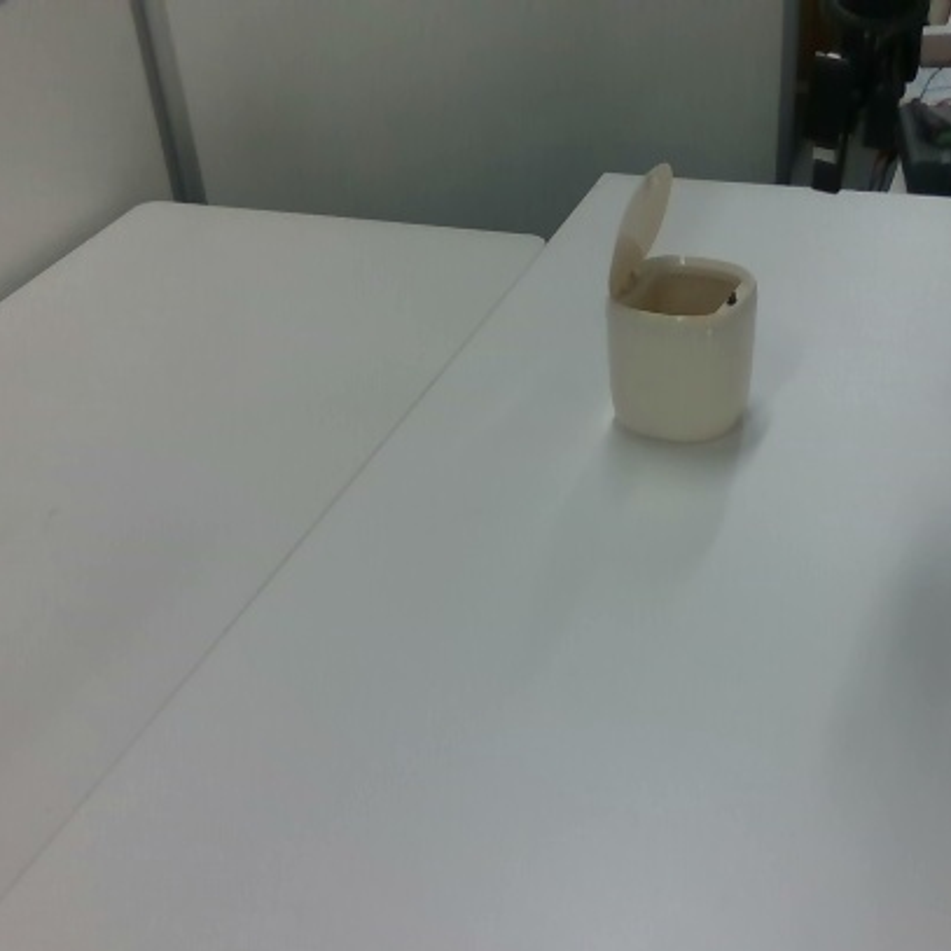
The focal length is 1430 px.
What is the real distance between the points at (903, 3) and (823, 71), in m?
0.067
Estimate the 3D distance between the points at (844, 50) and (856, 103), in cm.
3.7
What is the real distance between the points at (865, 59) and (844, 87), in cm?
3.5
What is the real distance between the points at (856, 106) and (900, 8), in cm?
7.0
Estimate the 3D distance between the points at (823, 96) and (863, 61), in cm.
3.9
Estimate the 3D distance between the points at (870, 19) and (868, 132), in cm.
13.8
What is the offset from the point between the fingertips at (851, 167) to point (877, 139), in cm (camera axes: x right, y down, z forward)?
2.5, -2.8, 2.4
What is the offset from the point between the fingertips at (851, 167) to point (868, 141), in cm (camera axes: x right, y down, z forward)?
1.9, -2.8, 2.9
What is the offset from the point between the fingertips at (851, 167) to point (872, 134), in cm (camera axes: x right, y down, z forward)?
2.2, -3.2, 2.4
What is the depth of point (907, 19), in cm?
97.1
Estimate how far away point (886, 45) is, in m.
1.012
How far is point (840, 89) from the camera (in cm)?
97.3
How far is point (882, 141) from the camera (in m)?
1.097
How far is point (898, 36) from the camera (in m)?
1.025
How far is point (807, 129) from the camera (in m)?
0.998
